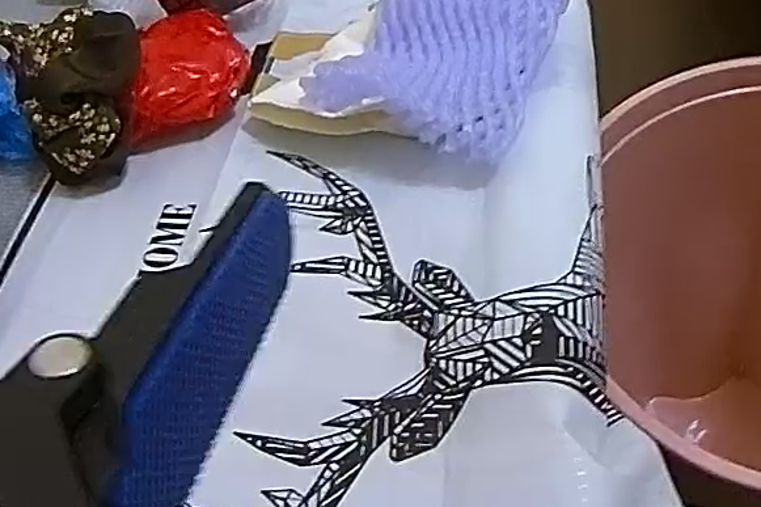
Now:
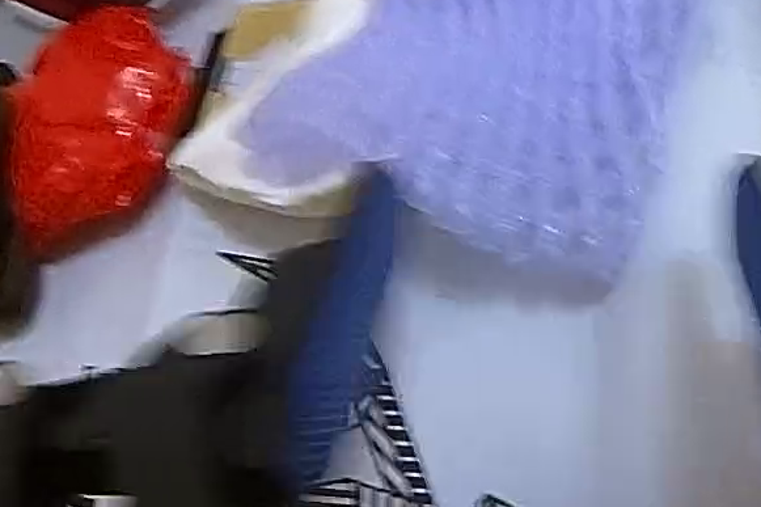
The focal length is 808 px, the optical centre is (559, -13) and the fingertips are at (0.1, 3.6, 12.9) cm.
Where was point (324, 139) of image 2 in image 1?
[348, 92]
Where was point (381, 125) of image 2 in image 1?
[378, 88]
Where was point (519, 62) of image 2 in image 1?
[453, 71]
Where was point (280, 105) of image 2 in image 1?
[323, 75]
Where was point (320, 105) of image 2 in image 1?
[346, 77]
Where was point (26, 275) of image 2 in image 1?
[124, 152]
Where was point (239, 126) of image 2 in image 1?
[296, 81]
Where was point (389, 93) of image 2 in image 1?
[382, 76]
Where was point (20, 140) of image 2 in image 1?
[146, 68]
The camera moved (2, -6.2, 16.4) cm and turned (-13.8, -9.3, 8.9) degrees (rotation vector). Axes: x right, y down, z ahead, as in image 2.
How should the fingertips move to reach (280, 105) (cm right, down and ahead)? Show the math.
In image 1: (323, 75)
Lens distortion: small
Without the rotation = (323, 75) rotated by (13.8, 9.3, -8.9) degrees = (461, -96)
Parallax in y = -96 - 105 = -201 px
Pixels from centre = -96 - (-13) = -83 px
Depth = (focal length · move down - pixels from centre · move ahead) / parallax = (808 · (-6.2) - (-83) · 16.4) / (-201) = (-5009.6 - (-1361.2)) / (-201) = -3648.4 / (-201) = 18.2 cm
Right of the camera ≈ -6.6 cm
Down from the camera ≈ 2.8 cm
From the fingertips = (right, down, depth) - fingertips = (-6.6, 2.8, 18.2) - (0.1, 3.6, 12.9) = (-6.7, -0.8, 5.3) cm
Would the fingertips close on that exact spot? no
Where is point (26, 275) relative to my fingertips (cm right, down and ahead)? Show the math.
In image 1: (124, 152)
Lens distortion: too large to triangulate
Depth ≈ 17.6 cm
Right of the camera ≈ -14.7 cm
Down from the camera ≈ 7.9 cm
From the fingertips = (right, down, depth) - fingertips = (-14.7, 7.9, 17.6) - (0.1, 3.6, 12.9) = (-14.8, 4.3, 4.7) cm
Would the fingertips close on that exact spot? no
